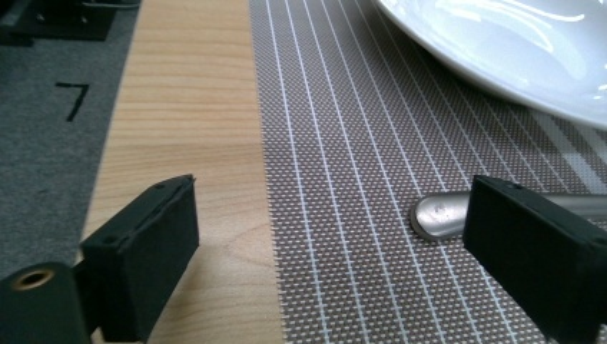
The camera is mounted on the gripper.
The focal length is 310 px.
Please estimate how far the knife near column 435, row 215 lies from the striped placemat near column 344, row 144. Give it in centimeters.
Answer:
roughly 4.9 cm
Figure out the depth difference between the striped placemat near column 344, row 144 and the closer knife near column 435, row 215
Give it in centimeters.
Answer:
Around 2.1 cm, I think.
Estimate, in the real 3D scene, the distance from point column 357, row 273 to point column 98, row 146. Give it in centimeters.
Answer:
roughly 99.5 cm
